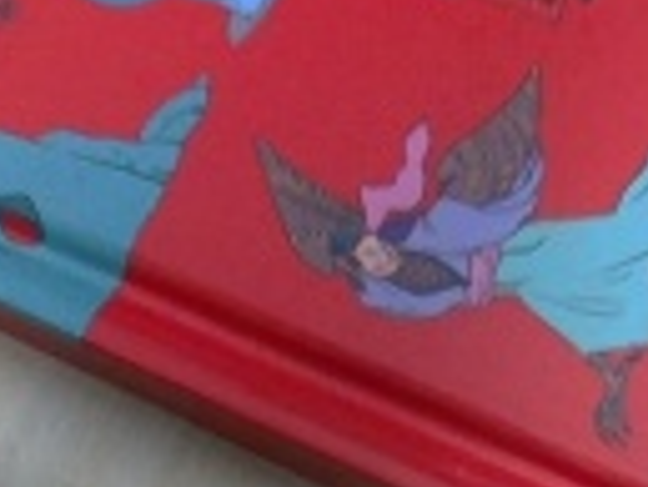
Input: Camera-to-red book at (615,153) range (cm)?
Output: 11.3
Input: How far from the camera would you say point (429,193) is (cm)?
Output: 10.9
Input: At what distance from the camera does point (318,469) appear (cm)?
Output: 10.2
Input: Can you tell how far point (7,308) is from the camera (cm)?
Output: 10.4
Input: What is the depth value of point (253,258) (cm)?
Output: 10.5
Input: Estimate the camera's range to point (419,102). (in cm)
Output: 11.4
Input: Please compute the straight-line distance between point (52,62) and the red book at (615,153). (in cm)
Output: 5.9
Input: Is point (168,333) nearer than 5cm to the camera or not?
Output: No
